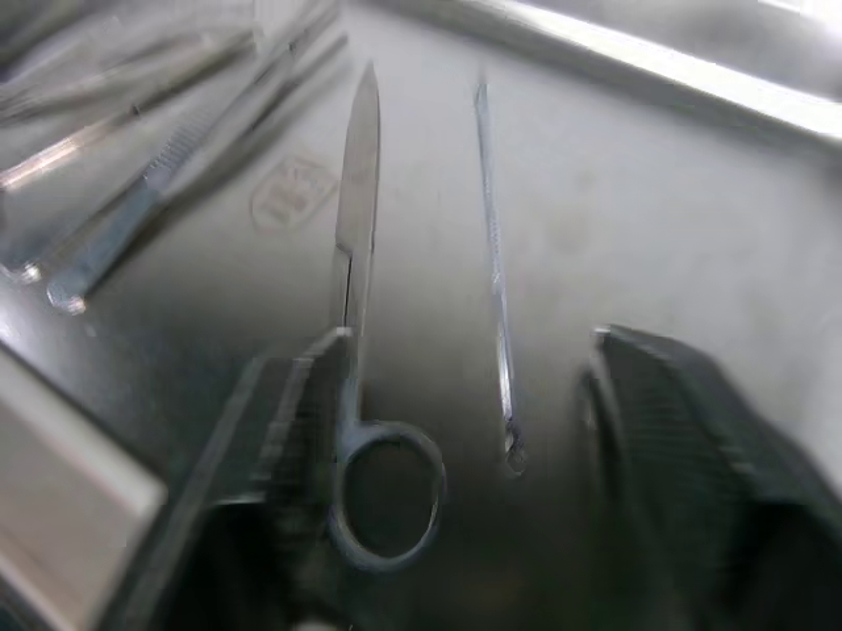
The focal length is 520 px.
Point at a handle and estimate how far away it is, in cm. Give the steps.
Location: (370, 434)
Endpoints: (378, 571), (398, 423)
Size in pixels = sqrt((398 - 378)^2 + (571 - 423)^2) = 149 px
Actual size ≈ 2.8 cm
Distance = focal length * actual size / size in pixels = 520 * 2.8 / 149 = 9.8 cm
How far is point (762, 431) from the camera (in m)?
0.063
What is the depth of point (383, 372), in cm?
11.3
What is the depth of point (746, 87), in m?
0.137
